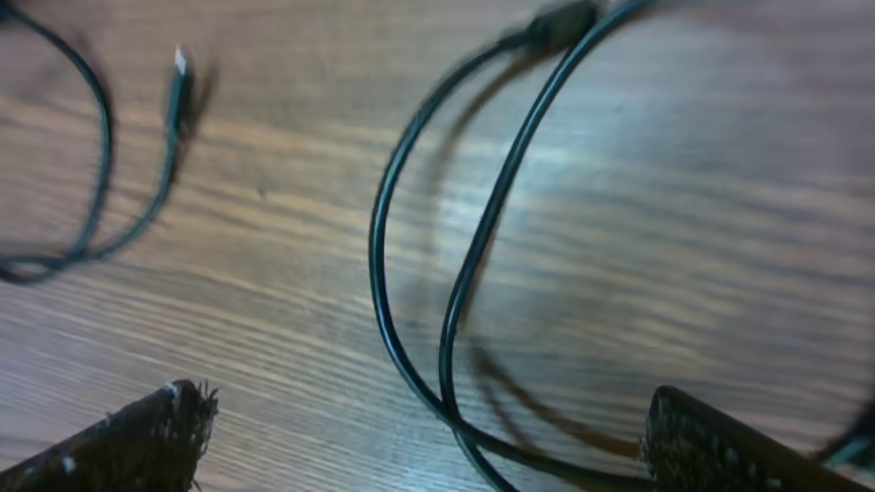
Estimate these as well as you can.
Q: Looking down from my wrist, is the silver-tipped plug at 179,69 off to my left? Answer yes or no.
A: Yes
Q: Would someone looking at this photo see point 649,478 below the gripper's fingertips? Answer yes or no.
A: Yes
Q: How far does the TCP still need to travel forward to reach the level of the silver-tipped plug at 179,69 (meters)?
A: 0.136 m
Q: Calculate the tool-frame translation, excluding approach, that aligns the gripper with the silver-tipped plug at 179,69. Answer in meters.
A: Left 0.113 m, up 0.061 m
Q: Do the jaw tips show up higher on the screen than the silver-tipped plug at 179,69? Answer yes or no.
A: No
